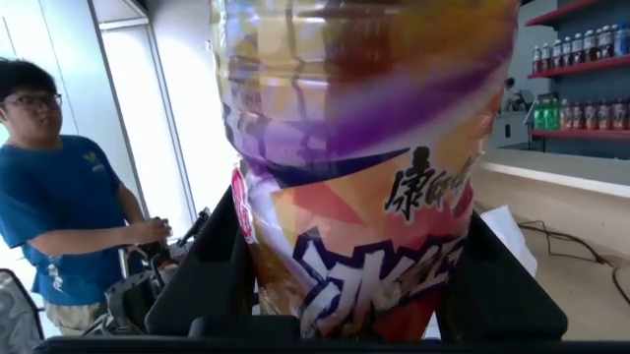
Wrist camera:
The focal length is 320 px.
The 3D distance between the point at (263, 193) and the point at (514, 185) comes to 97.0 cm.
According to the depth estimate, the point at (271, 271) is 7.6 cm from the camera.
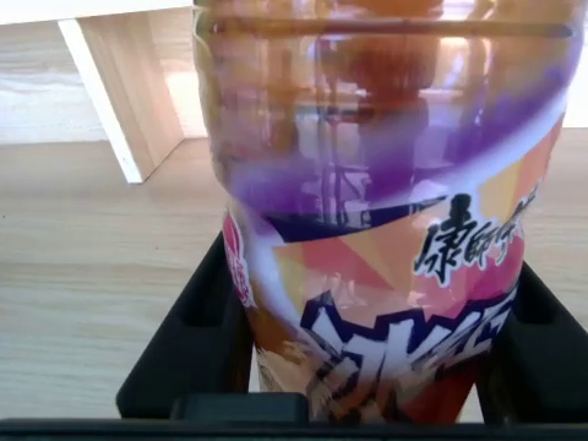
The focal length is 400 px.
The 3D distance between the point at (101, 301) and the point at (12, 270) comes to 10.0 cm.
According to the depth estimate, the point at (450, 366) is 7.4 cm from the camera.
